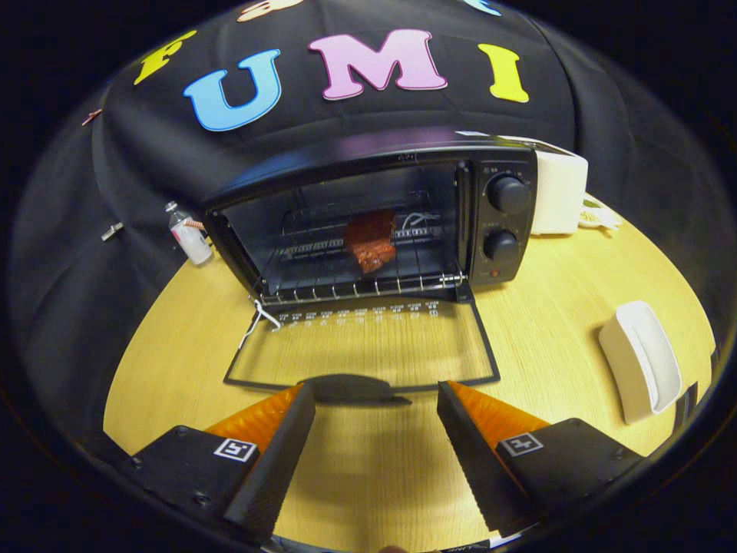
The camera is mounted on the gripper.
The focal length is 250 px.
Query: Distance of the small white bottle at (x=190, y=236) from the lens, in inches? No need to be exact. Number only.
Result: 18
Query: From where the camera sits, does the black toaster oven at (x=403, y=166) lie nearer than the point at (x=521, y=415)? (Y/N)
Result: N
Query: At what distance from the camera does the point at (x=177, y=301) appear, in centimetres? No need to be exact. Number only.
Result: 43
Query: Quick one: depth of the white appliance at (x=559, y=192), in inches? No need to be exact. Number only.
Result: 11
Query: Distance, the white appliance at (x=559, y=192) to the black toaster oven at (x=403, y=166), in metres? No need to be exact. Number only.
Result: 0.27
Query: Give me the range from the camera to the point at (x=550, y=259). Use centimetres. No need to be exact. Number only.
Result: 30
